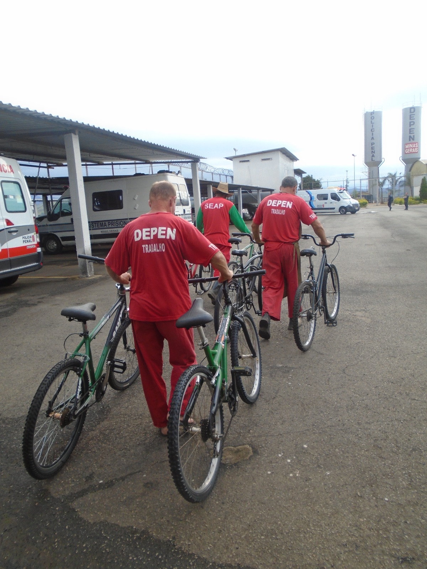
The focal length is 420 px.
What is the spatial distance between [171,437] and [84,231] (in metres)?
9.21

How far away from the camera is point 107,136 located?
11.4 m

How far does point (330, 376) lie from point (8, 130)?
10059 mm

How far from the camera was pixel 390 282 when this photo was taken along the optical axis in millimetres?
8297

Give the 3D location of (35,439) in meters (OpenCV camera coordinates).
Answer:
(-1.10, 0.96, 2.61)

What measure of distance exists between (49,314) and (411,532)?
20.6 feet

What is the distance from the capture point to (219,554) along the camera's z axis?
6.92ft

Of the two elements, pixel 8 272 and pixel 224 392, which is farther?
pixel 8 272

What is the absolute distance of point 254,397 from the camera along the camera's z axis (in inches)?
142

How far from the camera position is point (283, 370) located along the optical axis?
4277 mm

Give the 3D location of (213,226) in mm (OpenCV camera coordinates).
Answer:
(3, -889, 6492)

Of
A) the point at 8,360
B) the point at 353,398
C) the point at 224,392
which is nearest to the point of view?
the point at 224,392

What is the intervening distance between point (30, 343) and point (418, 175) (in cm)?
8014

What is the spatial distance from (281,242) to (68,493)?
3522 mm

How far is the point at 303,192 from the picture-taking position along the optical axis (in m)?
39.1

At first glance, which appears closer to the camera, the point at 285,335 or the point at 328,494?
the point at 328,494

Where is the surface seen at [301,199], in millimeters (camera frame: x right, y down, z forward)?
(1097, -1061, 5258)

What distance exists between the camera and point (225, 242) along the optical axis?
21.5 feet

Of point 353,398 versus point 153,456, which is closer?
point 153,456

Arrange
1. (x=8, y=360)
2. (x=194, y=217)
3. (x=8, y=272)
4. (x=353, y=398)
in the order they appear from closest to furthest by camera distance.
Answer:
(x=353, y=398) < (x=8, y=360) < (x=8, y=272) < (x=194, y=217)

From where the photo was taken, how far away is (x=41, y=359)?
495 cm

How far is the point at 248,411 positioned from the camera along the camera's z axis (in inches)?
138

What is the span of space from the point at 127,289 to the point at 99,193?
13166 mm
